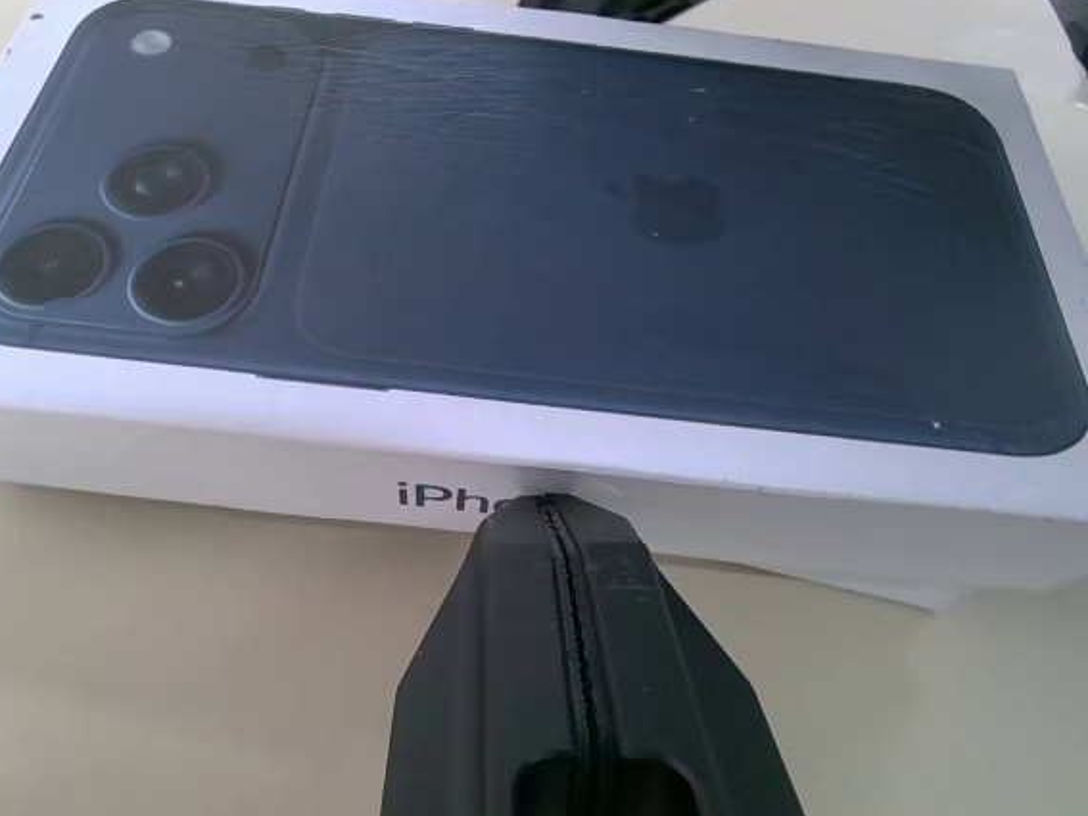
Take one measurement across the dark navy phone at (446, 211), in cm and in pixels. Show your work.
Physical size ≈ 15.0 cm
Endpoints: (2, 163), (1045, 277)
Size in pixels = sqrt((1045 - 2)^2 + (277 - 163)^2) = 1049 px
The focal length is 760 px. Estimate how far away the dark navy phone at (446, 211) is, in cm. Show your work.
Depth = focal length * physical size / size in pixels = 760 * 15.0 / 1049 = 10.9 cm
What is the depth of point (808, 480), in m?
0.09
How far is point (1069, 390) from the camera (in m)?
0.10
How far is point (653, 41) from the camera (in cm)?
12.3
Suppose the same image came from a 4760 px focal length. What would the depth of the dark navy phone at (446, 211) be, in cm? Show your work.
Depth = focal length * physical size / size in pixels = 4760 * 15.0 / 1049 = 68.1 cm
